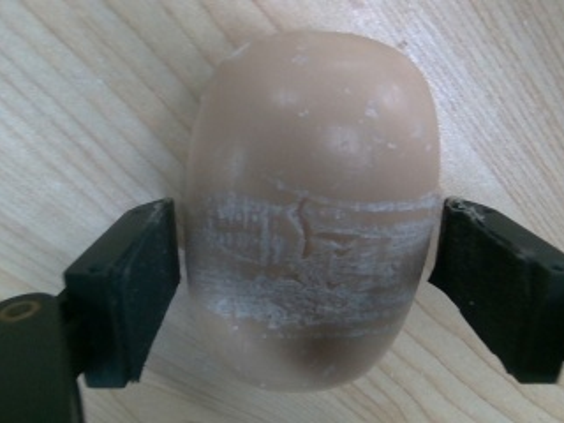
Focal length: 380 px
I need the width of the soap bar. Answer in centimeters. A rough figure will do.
roughly 5 centimeters

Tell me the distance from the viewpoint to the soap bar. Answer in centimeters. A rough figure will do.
roughly 7 centimeters

